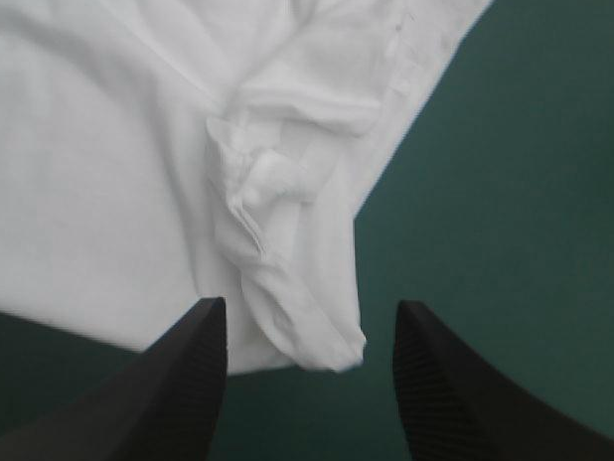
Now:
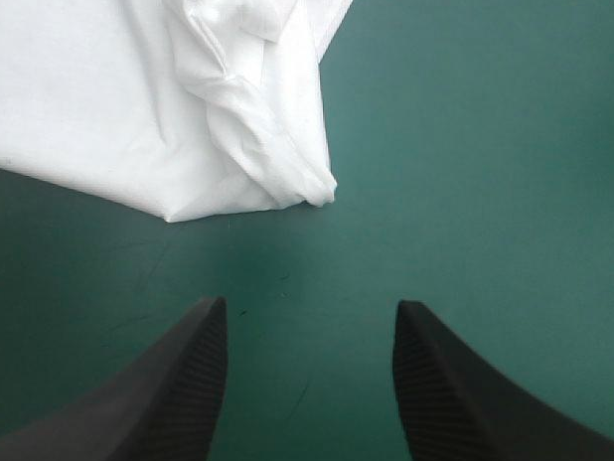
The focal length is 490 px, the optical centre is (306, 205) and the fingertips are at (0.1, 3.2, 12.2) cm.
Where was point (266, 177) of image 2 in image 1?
[297, 353]
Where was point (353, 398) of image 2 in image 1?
out of view
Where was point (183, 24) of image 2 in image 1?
[225, 210]
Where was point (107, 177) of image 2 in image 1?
[143, 337]
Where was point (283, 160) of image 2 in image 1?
[314, 337]
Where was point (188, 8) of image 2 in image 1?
[230, 198]
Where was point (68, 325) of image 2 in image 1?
out of view
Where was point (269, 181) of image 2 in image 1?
[300, 356]
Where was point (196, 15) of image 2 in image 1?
[237, 205]
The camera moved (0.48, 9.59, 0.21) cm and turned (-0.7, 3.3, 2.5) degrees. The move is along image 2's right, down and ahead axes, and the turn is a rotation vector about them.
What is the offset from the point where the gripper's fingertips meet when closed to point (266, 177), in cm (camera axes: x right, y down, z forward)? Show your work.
Match in image 1: (297, 353)
Lens distortion: small
With the camera's turn undone = (297, 353) rotated by (0.7, -3.3, -2.5) degrees = (275, 348)
Shift in y = 348 - 177 = 171 px
Pixels from centre = 348 - 205 = 143 px
Depth = (focal length * move down - pixels from centre * move ahead) / shift = (490 * 9.59 - 143 * 0.21) / 171 = (4699.1 - 30.03) / 171 = 4669.07 / 171 = 27.3 cm
Right of the camera = (x - centre x) * depth / focal length = (266 - 306) * 27.3 / 490 = -2.2 cm
Down from the camera = (y - centre y) * depth / focal length = (177 - 205) * 27.3 / 490 = -1.6 cm
Offset = (right, down, depth) - fingertips = (-2.2, -1.6, 27.3) - (0.1, 3.2, 12.2) = (-2.3, -4.8, 15.1) cm
Would closing now pinch that exact spot? no
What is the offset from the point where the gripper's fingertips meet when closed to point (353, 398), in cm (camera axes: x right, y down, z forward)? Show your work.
Match in image 1: out of view, so can't triangulate
Depth ~ 30.9 cm
Right of the camera = (x - centre x) * depth / focal length = (353 - 306) * 30.9 / 490 = 3.0 cm
Down from the camera = (y - centre y) * depth / focal length = (398 - 205) * 30.9 / 490 = 12.2 cm
Offset = (right, down, depth) - fingertips = (3.0, 12.2, 30.9) - (0.1, 3.2, 12.2) = (2.9, 9.0, 18.7) cm
Would closing now pinch that exact spot? no
